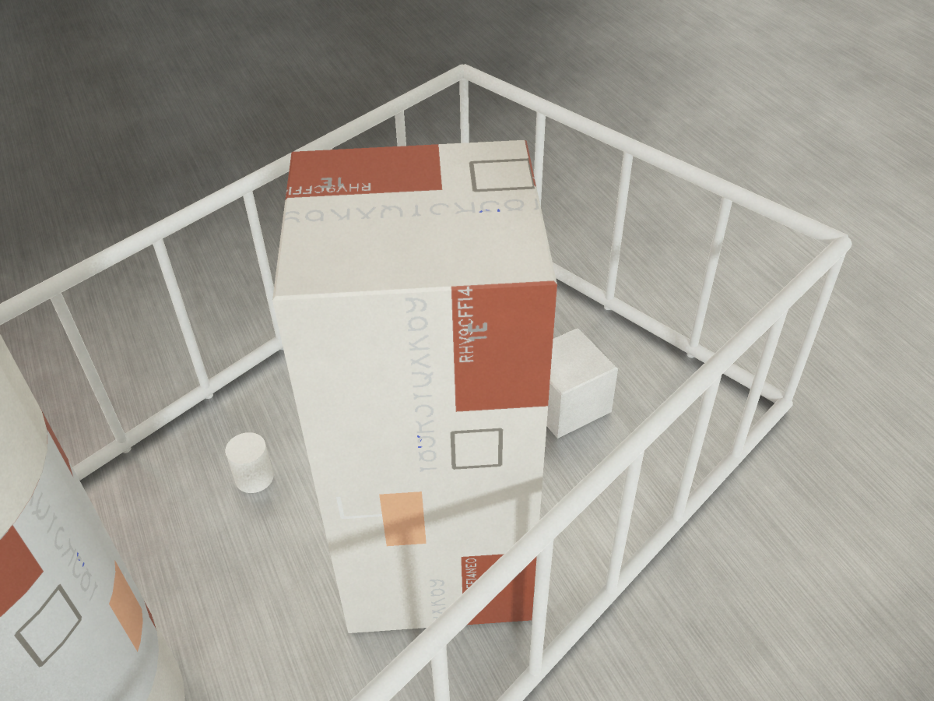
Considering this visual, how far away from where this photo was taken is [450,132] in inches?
25.08

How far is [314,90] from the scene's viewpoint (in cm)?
68.2

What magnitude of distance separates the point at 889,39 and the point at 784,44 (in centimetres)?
8.8

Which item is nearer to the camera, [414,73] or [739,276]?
[739,276]

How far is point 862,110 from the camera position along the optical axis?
650 mm

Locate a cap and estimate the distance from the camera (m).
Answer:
[249, 462], 0.402 m

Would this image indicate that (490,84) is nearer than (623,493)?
No

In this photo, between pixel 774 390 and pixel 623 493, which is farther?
pixel 774 390

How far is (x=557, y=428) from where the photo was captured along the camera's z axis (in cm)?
43.3

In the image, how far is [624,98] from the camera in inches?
26.27

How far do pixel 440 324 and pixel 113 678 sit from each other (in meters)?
0.16

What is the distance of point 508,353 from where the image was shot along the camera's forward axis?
0.26 m

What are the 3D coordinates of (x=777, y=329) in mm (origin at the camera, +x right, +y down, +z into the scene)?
(126, -8, 359)

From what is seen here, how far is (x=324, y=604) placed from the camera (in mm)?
377

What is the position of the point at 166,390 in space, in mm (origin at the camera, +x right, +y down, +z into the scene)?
(-157, 21, 465)

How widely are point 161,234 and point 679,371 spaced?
0.27 meters

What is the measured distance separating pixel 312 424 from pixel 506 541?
0.310ft

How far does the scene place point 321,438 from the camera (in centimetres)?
27.7
